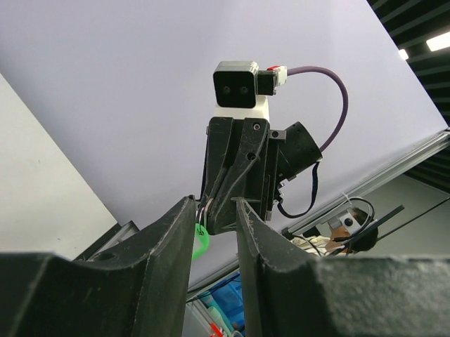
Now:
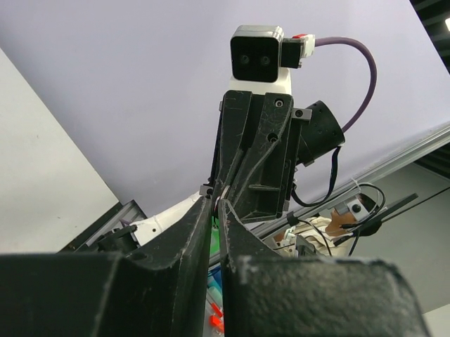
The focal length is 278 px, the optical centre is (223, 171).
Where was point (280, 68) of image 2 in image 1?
[257, 96]
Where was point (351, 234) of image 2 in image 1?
[343, 246]
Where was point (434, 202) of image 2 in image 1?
[433, 215]
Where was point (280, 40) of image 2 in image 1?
[255, 73]
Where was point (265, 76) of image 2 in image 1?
[245, 103]
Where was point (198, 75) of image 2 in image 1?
[192, 99]
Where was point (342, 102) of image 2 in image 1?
[328, 120]
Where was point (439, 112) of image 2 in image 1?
[421, 127]
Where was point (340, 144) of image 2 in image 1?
[318, 160]
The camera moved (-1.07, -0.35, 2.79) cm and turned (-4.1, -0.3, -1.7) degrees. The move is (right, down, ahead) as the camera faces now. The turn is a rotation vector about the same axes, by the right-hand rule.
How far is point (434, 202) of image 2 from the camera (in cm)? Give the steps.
Same point in image 1: (433, 215)
Lens distortion: small
Corrected for the turn = (433, 215) rotated by (4.1, 0.3, 1.7) degrees = (432, 201)
Parallax in x = 432 − 434 = -2 px, too small to triangulate
Depth ≈ 332.9 cm
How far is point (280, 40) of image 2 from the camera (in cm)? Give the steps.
Same point in image 1: (255, 73)
Lens distortion: small
Corrected for the turn = (255, 73) rotated by (4.1, 0.3, 1.7) degrees = (261, 51)
Parallax in x = 261 − 280 = -19 px
Pixels from centre = 261 − 223 = 38 px
Depth = (focal length × move right − pixels from centre × move ahead) / parallax = (278 × (-1.07) − 38 × 2.79) / (-19) = (-297.46 − 106.02) / (-19) = -403.48 / (-19) = 21.2 cm
